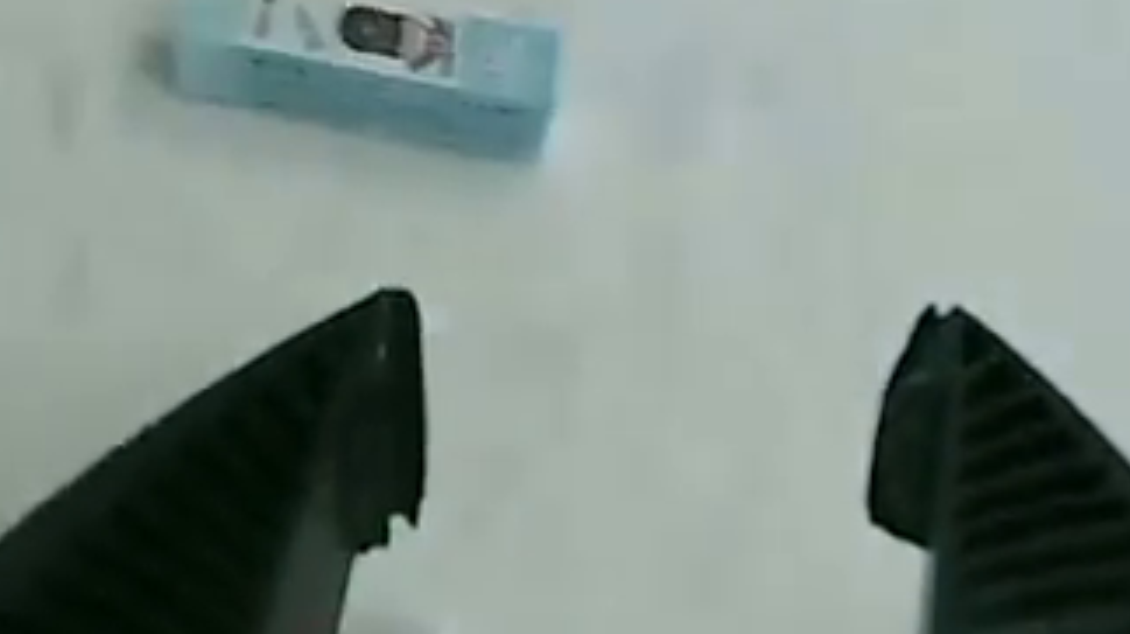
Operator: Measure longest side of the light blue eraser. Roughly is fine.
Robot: The longest visible dimension of the light blue eraser is 6 centimetres.
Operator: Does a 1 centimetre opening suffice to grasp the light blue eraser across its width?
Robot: no
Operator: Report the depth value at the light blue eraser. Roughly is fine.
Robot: Relative to the camera, the light blue eraser sits at a depth of 26 centimetres.
